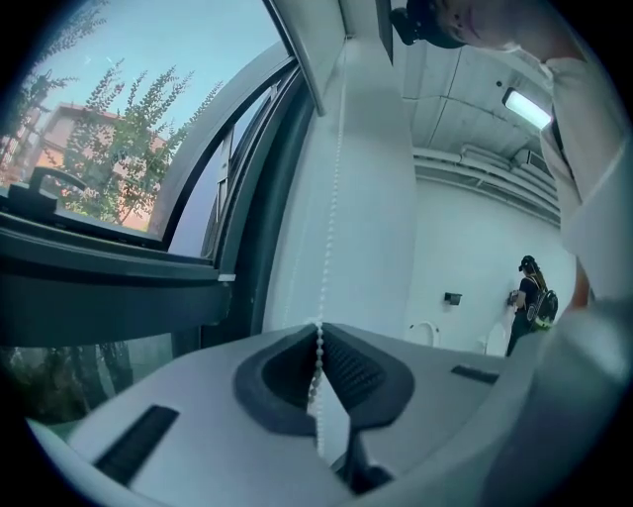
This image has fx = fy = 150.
A string stretched from the surface at (x=327, y=363) to the surface at (x=222, y=296) would measure 21.1 centimetres.
The surface at (x=261, y=183) sits 25.4 centimetres from the camera.
The vector from the surface at (x=208, y=160) to the surface at (x=224, y=238) has a length of 26.2 centimetres.
